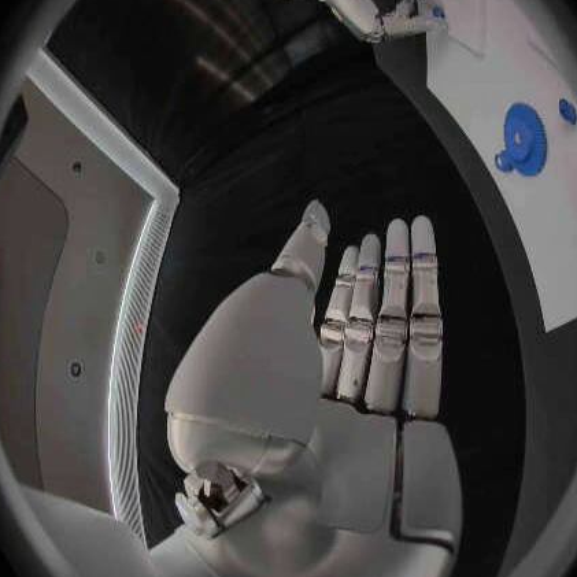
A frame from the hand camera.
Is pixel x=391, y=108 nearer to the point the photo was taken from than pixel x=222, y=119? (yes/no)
yes
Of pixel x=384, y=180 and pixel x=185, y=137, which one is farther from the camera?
pixel x=185, y=137
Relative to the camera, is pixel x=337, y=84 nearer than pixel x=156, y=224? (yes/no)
yes
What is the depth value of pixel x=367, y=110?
approximately 73.4 cm
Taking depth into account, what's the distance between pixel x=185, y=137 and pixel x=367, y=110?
approximately 128.3 cm
